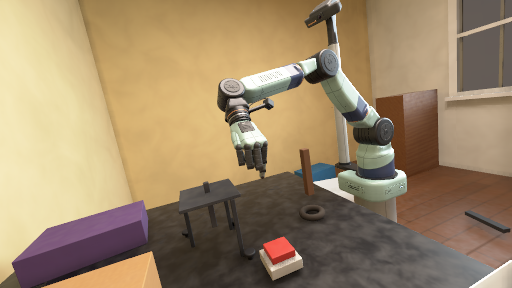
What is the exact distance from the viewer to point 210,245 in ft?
2.124

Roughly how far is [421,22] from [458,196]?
225.3 cm

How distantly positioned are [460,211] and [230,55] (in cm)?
295.4

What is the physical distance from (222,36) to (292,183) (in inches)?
95.30

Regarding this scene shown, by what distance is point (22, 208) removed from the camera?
0.979m

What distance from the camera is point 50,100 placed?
4.491ft

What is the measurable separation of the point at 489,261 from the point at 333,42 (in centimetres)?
165.9

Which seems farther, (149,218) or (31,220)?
(31,220)

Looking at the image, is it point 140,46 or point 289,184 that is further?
point 140,46

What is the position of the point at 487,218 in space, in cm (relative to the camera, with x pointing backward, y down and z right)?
(-153.9, 55.6, 172.6)

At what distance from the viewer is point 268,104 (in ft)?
1.901

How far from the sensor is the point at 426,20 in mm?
2685

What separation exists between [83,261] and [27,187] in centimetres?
74.2

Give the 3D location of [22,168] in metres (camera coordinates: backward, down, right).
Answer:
(-1.028, 0.122, -1.164)

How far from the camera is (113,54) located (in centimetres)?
235.9

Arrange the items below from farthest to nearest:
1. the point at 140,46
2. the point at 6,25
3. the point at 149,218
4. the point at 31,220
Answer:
the point at 140,46
the point at 6,25
the point at 31,220
the point at 149,218

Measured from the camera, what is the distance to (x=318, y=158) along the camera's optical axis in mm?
3417

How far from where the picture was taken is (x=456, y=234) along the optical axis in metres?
1.553

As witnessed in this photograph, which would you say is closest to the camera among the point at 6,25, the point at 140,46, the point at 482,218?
the point at 6,25

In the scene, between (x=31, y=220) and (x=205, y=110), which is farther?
(x=205, y=110)

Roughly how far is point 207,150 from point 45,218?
1795 millimetres

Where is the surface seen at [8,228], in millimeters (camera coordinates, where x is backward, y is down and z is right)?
(-889, 364, -1066)

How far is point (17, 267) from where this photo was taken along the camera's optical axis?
1.878 ft
